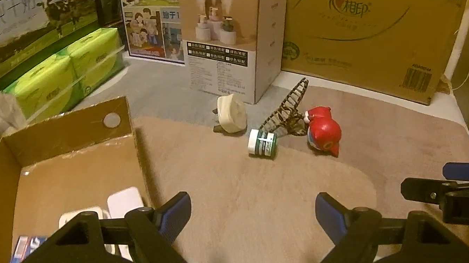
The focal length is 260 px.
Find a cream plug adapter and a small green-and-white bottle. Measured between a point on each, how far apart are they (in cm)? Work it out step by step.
Cream plug adapter: at (230, 115), depth ~ 34.0 cm
Small green-and-white bottle: at (262, 147), depth ~ 31.8 cm
Offset in the image plane ~ 5.7 cm
Depth offset = 34.0 - 31.8 = 2.2 cm
Distance = sqrt(offset in the image plane**2 + depth offset**2) = sqrt(5.7**2 + 2.2**2) = 6.1 cm
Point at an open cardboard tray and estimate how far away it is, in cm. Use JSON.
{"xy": [69, 135], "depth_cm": 29.9}
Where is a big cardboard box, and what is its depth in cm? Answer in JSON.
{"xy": [359, 6], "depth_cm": 38.1}
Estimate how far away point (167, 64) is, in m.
0.522
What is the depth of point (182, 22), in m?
0.373
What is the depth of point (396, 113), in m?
0.418
